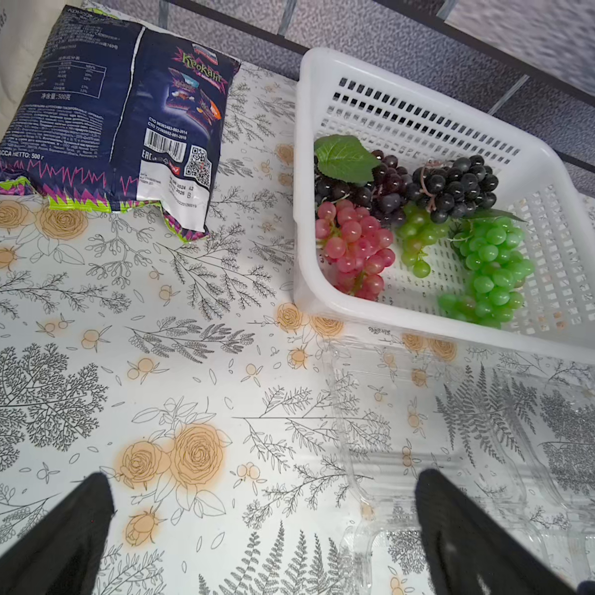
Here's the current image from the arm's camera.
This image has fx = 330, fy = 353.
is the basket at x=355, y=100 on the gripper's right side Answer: Yes
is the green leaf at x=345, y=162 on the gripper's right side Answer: Yes
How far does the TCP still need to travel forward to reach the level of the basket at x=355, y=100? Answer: ~35.3 cm
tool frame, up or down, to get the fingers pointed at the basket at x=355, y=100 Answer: Up
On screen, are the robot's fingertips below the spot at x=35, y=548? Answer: No
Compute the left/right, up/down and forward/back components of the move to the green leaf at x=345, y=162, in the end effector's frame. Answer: Right 9.0 cm, up 4.7 cm, forward 30.6 cm
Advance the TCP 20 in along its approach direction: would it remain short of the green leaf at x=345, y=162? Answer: No
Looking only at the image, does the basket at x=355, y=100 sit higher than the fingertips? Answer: Yes
